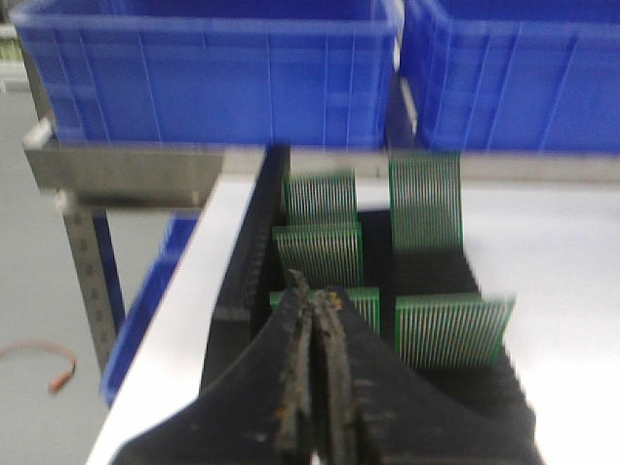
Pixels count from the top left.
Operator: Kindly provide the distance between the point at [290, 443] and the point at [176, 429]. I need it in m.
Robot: Going straight from the point at [290, 443] to the point at [176, 429] covers 0.015 meters.
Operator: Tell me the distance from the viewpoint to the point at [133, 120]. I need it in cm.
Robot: The depth of the point at [133, 120] is 57.5 centimeters.
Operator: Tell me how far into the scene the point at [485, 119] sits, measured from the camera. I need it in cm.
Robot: The range from the camera to the point at [485, 119] is 56.3 centimeters.
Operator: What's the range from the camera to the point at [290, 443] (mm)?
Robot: The camera sees the point at [290, 443] at a depth of 64 millimeters.
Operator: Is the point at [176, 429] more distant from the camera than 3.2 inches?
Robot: nope
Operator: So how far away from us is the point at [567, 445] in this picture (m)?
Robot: The z-distance from the camera to the point at [567, 445] is 0.291 meters.
